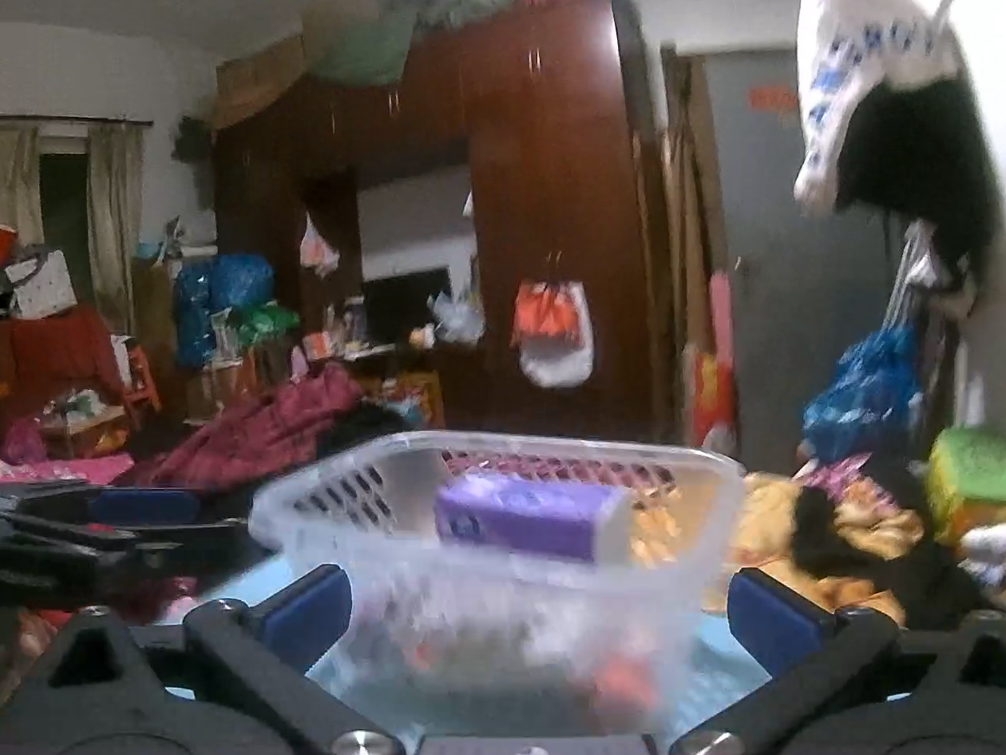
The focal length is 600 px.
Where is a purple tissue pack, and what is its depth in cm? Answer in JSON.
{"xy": [558, 518], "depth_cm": 36.4}
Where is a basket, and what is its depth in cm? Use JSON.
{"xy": [443, 616], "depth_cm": 31.4}
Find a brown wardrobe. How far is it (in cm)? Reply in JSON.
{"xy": [540, 97], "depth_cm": 234.5}
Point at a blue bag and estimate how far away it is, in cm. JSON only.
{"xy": [865, 411], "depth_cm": 138.8}
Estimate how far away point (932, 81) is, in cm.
95.1
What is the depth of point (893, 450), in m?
1.360
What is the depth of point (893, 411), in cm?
136.0
